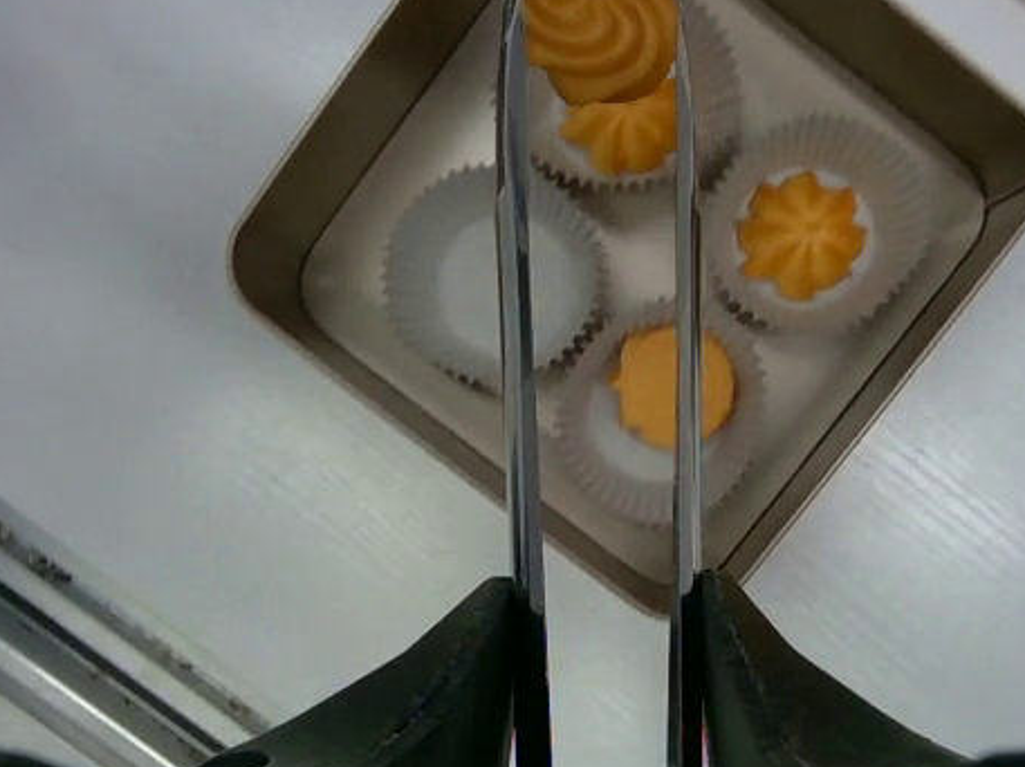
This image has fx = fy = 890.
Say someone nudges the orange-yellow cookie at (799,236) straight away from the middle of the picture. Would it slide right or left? Right.
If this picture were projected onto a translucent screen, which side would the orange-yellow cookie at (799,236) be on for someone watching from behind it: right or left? Left.
